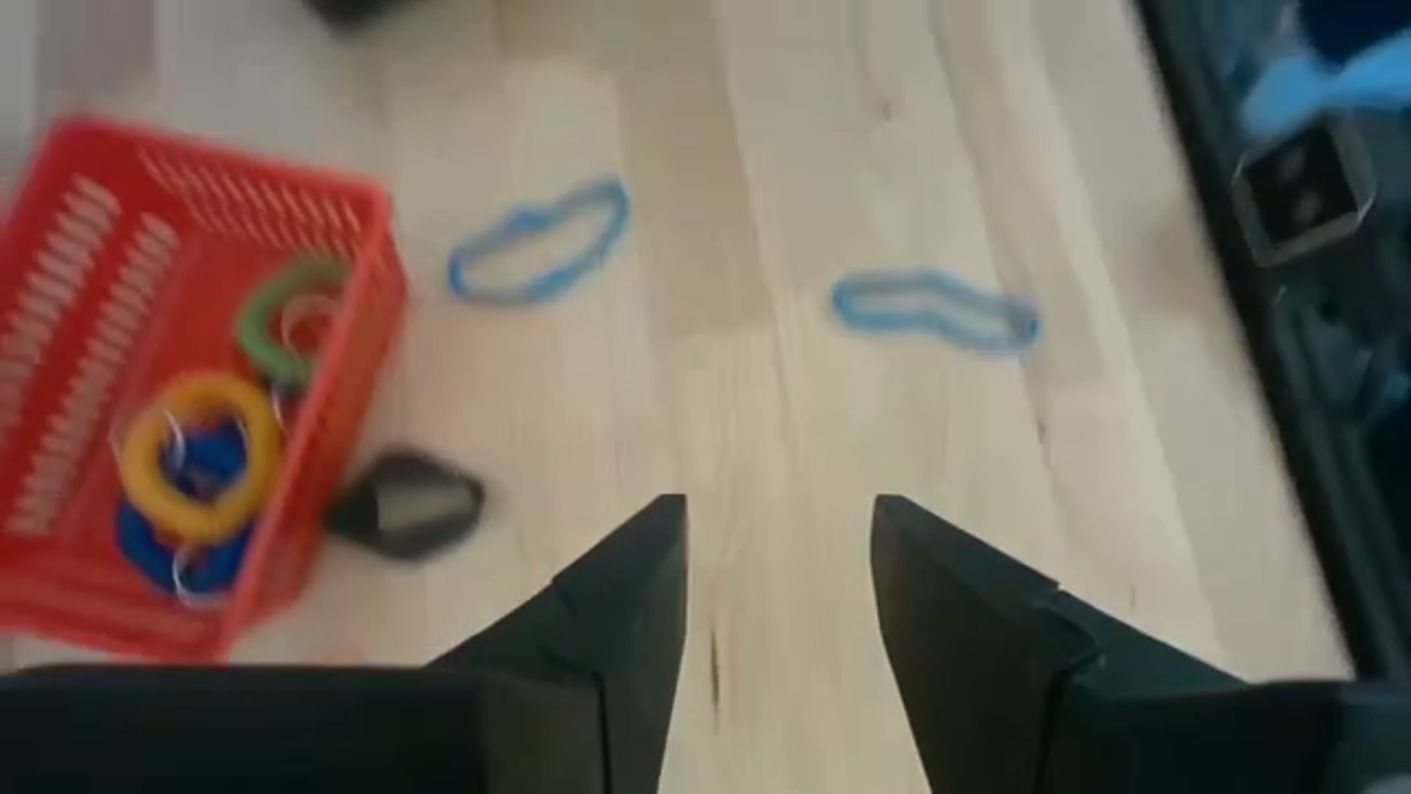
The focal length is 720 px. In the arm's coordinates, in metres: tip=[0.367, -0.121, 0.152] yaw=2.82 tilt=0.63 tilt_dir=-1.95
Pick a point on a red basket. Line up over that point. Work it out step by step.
Red basket: at (159, 219)
Where the gripper would land: (725, 575)
Error right in the picture ≈ -0.210 m
Error up in the picture ≈ 0.127 m
Picture right, in the arm's axes = (cos(yaw), sin(yaw)) = (cos(2.82), sin(2.82)) = (-0.949, 0.316)
Picture up, in the arm's axes = (-sin(yaw), cos(yaw)) = (-0.316, -0.949)
Move = error right * picture right + error up * picture up = -0.210 * (-0.949, 0.316) + 0.127 * (-0.316, -0.949) = (0.159, -0.187) m
Goal = tip + move = (0.367, -0.121) + (0.159, -0.187) = (0.526, -0.308) m
Distance to move = sqrt(0.159^2 + (-0.187)^2) = 0.245 m
Lined up before moving (within 0.02 m)? 0.245 >= 0.02, so no
